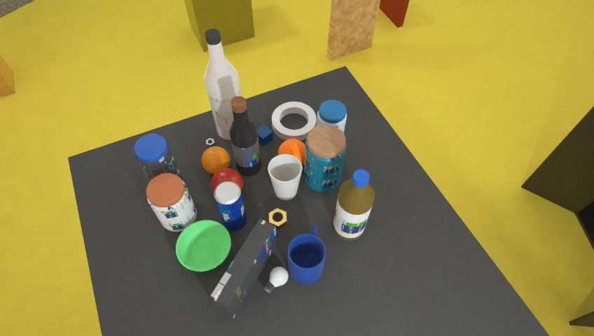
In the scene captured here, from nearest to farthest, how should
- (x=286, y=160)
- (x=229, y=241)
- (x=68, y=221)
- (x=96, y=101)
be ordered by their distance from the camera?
(x=229, y=241) → (x=286, y=160) → (x=68, y=221) → (x=96, y=101)

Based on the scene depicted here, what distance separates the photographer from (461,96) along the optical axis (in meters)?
2.280

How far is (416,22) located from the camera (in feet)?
8.642

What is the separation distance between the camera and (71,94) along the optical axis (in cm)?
227.2

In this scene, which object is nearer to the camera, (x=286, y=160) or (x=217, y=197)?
(x=217, y=197)

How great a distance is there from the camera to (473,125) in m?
2.167

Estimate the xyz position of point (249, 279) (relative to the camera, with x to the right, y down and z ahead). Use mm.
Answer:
(-92, 218, 798)

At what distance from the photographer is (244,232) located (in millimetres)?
906

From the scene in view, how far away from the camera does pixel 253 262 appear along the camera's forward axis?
2.541 ft

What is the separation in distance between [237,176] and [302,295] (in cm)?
29.3

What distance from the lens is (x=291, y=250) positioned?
0.824 meters

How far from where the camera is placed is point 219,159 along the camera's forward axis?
945 millimetres

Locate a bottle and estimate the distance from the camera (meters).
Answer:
[353, 206], 0.772 meters

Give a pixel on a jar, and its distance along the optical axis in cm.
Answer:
(171, 201), 80.5 cm

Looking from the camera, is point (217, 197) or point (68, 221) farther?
point (68, 221)

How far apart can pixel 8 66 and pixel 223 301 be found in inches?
91.69

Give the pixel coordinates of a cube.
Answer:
(265, 135)

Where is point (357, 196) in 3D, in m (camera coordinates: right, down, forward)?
(0.113, 0.053, 0.759)

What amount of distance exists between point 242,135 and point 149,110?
1531 millimetres

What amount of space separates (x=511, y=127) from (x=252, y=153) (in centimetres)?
176.3
